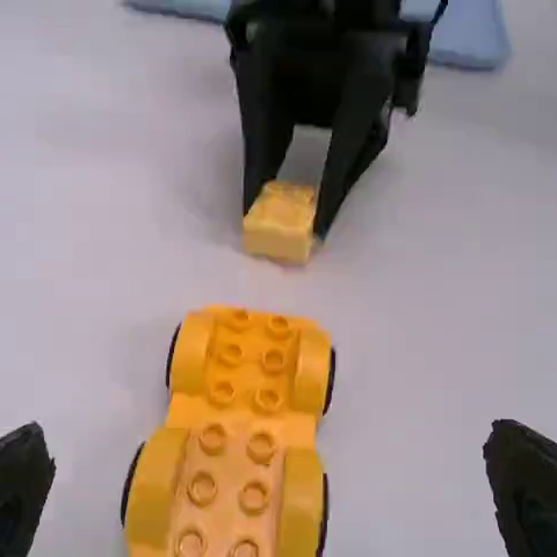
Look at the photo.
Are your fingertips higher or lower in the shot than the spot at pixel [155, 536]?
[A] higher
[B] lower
A
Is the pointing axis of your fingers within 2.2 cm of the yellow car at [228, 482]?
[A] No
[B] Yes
A
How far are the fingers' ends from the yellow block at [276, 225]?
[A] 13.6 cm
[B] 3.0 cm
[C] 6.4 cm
A
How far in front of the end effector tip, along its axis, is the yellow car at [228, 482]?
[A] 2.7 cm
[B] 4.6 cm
A
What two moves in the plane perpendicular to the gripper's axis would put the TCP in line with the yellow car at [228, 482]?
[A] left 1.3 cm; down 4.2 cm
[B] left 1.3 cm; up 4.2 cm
A
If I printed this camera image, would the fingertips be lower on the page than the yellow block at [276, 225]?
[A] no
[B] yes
B
